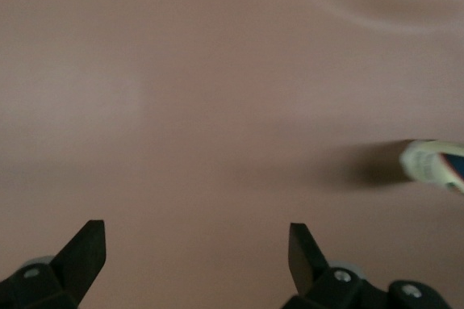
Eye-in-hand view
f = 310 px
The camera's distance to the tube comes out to 43.6 centimetres.
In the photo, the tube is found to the right of the gripper.
